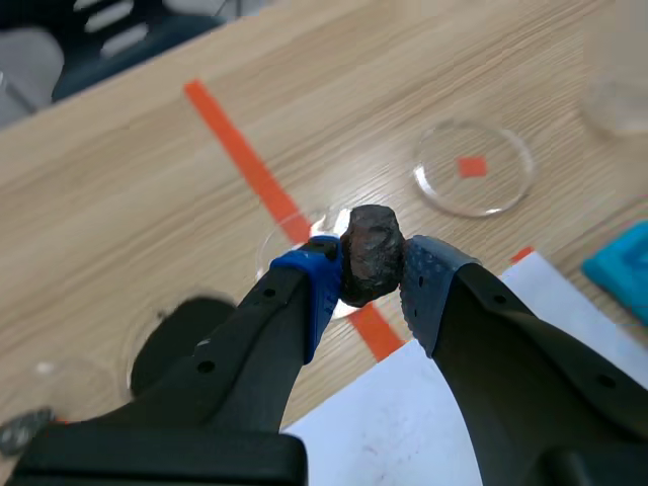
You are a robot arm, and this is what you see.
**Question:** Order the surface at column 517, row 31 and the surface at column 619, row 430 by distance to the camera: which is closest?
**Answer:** The closer one is the surface at column 619, row 430.

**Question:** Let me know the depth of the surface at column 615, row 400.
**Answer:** 2.6 in.

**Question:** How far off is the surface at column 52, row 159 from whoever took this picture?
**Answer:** 14.0 in from the camera.

